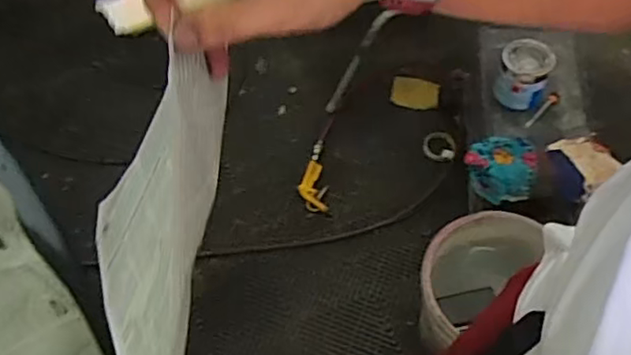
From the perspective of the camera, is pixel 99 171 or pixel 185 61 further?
pixel 99 171

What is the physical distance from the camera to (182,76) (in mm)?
361

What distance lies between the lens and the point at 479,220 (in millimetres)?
1271

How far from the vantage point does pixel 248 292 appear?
1486 mm

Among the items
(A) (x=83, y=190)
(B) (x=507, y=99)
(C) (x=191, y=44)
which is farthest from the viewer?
(A) (x=83, y=190)

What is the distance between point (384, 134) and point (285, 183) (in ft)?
1.033

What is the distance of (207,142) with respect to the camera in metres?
0.403

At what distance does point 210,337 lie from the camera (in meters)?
1.417

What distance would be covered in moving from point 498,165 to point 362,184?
0.465 metres

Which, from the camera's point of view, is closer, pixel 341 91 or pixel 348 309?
pixel 348 309

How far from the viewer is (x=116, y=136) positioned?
1.779 metres

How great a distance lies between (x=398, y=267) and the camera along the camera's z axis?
153.7 centimetres

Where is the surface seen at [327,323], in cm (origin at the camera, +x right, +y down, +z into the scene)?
(2.9, 34.7, 147.3)

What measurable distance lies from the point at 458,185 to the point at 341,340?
0.521 metres

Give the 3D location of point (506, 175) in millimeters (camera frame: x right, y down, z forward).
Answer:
(397, -4, 1290)

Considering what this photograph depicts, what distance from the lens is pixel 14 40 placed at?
2.235 meters

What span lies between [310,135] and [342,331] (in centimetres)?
55.9

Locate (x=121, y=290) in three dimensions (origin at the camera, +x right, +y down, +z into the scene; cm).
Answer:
(-18.7, 10.9, 59.9)

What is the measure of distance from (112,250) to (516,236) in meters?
0.887

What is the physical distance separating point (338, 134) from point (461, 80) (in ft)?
1.278

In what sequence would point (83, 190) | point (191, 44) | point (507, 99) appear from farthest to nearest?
point (83, 190) > point (507, 99) > point (191, 44)

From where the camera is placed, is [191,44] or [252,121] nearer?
[191,44]

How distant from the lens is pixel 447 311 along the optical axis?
1257mm
